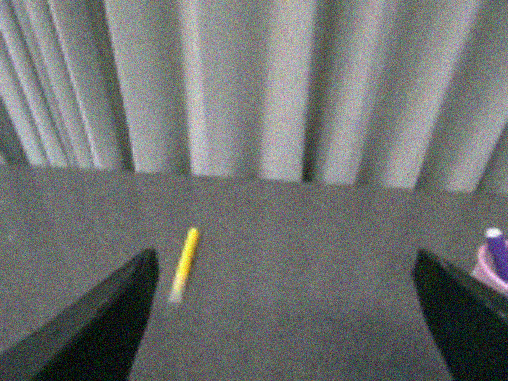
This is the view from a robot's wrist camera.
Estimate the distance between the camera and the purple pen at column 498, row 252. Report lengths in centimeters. 33.7
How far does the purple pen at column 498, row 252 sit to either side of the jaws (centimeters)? right 25.4
